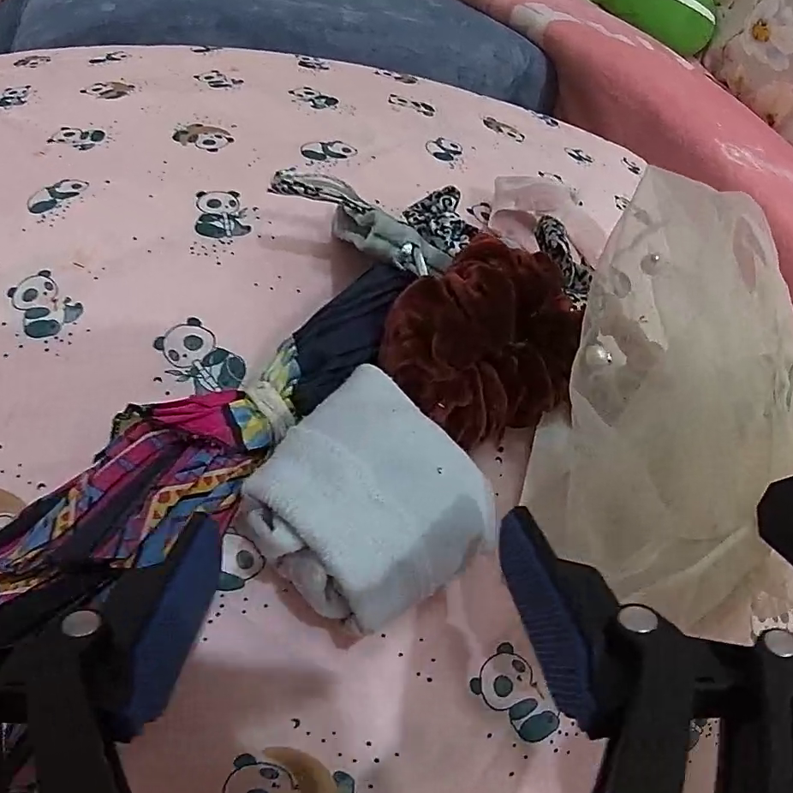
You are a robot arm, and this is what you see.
Side to side, the width of the rolled pale grey cloth is about 2 inches.
